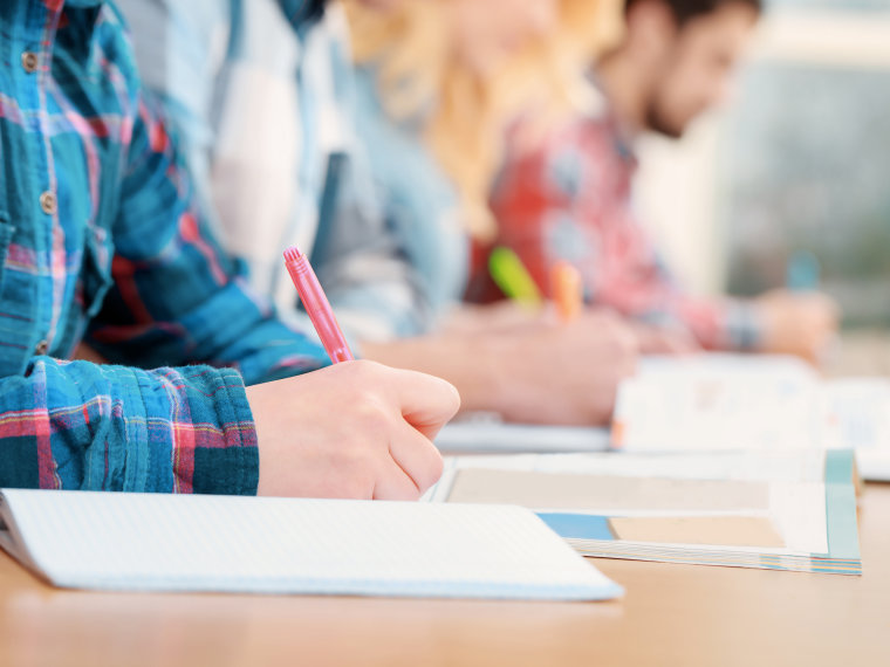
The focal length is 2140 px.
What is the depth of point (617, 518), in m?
1.08
